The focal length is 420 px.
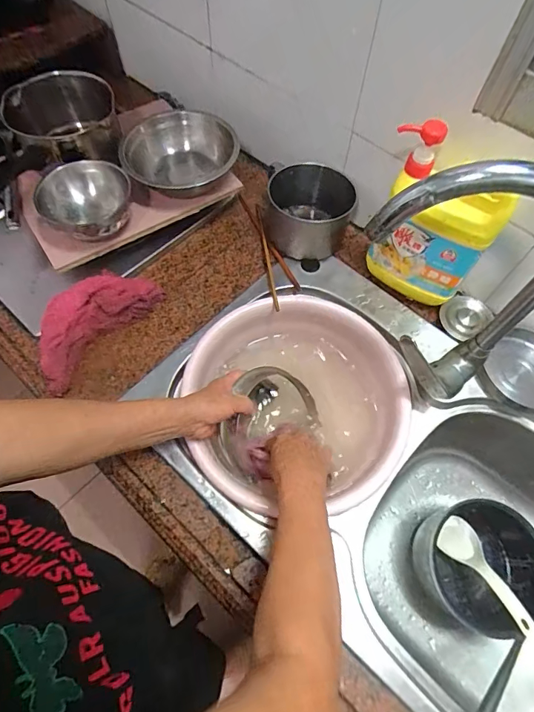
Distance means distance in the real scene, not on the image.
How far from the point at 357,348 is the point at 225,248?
0.924 feet

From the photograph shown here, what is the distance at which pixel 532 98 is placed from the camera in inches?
17.86

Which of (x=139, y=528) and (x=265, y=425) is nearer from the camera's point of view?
(x=265, y=425)

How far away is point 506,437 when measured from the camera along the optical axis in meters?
0.66

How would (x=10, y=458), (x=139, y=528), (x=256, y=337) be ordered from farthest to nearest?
(x=139, y=528), (x=256, y=337), (x=10, y=458)

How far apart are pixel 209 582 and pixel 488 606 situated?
0.47m

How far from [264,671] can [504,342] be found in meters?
0.56

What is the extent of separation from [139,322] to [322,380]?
1.018ft

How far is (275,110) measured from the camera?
944 mm

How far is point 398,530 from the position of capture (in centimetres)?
70.8

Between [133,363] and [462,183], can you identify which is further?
[133,363]

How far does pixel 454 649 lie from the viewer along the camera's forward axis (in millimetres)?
632

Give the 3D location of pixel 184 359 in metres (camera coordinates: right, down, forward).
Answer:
(-0.120, 0.005, 0.605)

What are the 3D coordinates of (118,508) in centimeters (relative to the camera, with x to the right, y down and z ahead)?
(-44.6, 45.8, 125.7)

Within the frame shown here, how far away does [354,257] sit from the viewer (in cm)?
72.0

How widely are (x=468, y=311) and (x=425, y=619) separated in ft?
1.59

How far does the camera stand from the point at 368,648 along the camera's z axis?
18.39 inches

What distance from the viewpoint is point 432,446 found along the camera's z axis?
72.1 centimetres

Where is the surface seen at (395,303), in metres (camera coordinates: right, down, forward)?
(0.205, -0.083, 0.667)

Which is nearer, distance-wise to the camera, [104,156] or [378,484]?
[378,484]

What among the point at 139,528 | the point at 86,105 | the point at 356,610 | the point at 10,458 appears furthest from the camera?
the point at 139,528

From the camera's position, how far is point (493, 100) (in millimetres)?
470

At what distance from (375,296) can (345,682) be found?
1.664ft
